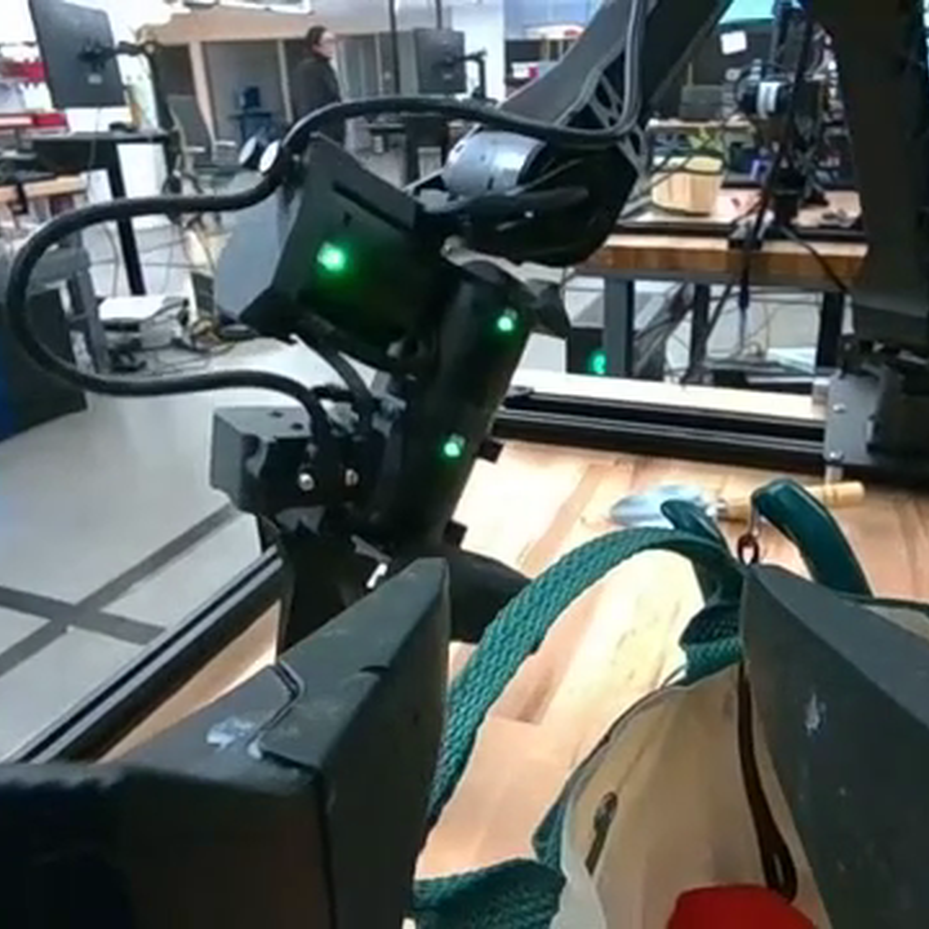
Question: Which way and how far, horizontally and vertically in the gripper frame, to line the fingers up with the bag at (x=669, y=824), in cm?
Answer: right 3.3 cm, down 13.6 cm

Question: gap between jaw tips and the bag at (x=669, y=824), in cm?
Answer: approximately 17.8 cm

